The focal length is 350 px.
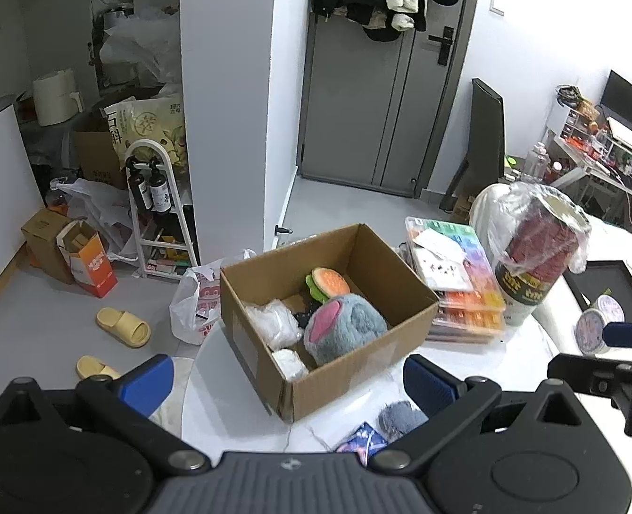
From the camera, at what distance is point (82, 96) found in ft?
4.450

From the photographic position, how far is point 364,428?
0.341 metres

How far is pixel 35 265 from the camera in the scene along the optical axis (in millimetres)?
1274

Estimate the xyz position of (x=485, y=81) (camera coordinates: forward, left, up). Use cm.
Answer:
(153.9, -91.1, 93.3)

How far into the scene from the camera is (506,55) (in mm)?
1413

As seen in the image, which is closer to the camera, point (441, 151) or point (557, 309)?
point (557, 309)

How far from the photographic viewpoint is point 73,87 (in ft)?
4.221

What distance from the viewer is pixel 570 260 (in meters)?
0.404

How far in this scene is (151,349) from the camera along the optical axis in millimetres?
1122

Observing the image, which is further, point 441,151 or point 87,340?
point 441,151

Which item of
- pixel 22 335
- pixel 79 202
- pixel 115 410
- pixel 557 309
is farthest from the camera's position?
pixel 79 202

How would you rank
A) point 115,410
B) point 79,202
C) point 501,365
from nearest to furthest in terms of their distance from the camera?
point 115,410, point 501,365, point 79,202

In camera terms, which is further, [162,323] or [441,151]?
[441,151]

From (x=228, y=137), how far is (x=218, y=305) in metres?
0.539

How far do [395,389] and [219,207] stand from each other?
0.901 metres

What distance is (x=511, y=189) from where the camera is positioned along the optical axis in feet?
1.438

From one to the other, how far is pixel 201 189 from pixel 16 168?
1.014 metres

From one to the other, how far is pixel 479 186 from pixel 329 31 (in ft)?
3.560

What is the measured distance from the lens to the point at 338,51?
156.4 centimetres

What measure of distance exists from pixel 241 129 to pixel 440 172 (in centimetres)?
140.1

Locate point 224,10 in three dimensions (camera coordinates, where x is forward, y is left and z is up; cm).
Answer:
(69.7, 21.3, 62.1)

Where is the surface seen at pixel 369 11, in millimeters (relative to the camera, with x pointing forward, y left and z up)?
(1244, -251, 1069)

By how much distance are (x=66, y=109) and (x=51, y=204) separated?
482 millimetres
